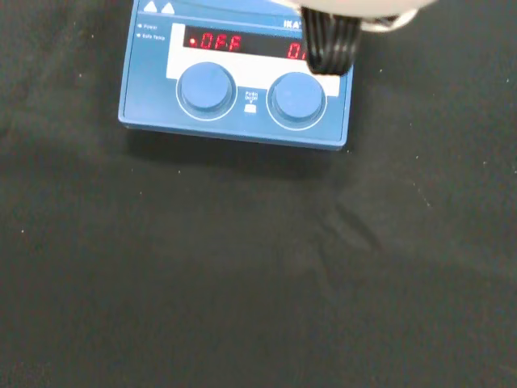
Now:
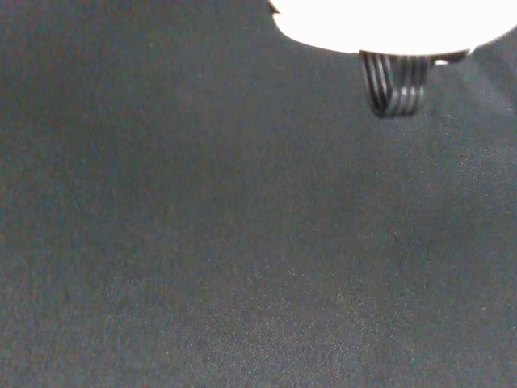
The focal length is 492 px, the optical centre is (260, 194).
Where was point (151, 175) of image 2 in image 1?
[140, 303]
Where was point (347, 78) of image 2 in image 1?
[265, 234]
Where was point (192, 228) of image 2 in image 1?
[168, 337]
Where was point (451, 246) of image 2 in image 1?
[345, 337]
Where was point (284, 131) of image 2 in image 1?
[228, 268]
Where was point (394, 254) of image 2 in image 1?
[307, 345]
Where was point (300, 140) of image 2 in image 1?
[238, 273]
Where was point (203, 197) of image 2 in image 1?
[175, 315]
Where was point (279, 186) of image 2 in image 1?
[226, 304]
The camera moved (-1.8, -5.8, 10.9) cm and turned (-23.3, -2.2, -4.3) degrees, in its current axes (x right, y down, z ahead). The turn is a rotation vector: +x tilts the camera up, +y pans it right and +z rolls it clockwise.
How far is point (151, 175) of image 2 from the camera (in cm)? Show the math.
Same point in image 1: (140, 303)
Lens distortion: small
Corrected for the turn = (140, 303) rotated by (23.3, 2.2, 4.3) degrees = (160, 92)
Shift in y = 92 − 175 = -83 px
Pixels from centre = 92 − 194 = -102 px
Depth = (focal length × move down − pixels from centre × move ahead) ÷ shift = (492 × (-5.8) − (-102) × 10.9) ÷ (-83) = (-2853.6 − (-1111.8)) ÷ (-83) = -1741.8 ÷ (-83) = 21.0 cm
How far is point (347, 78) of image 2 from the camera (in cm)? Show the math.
Same point in image 1: (265, 234)
Lens distortion: small
Corrected for the turn = (265, 234) rotated by (23.3, 2.2, 4.3) degrees = (290, 29)
Shift in x = 290 − 347 = -57 px
Pixels from centre = 290 − 260 = 30 px
Depth = (focal length × move right − pixels from centre × move ahead) ÷ shift = (492 × (-1.8) − 30 × 10.9) ÷ (-57) = (-885.6 − 327) ÷ (-57) = -1212.6 ÷ (-57) = 21.3 cm
